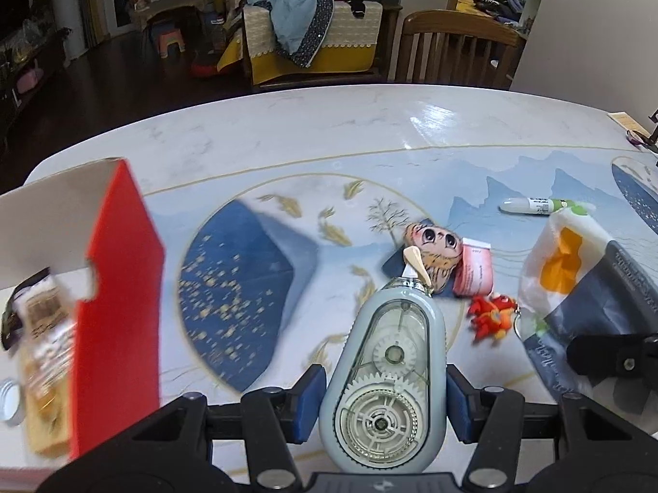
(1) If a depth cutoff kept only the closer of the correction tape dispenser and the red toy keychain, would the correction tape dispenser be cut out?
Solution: no
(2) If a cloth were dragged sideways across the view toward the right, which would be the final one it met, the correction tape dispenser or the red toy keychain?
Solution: the red toy keychain
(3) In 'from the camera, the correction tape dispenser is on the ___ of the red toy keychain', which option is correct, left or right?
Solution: left
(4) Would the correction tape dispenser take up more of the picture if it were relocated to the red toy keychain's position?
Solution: no
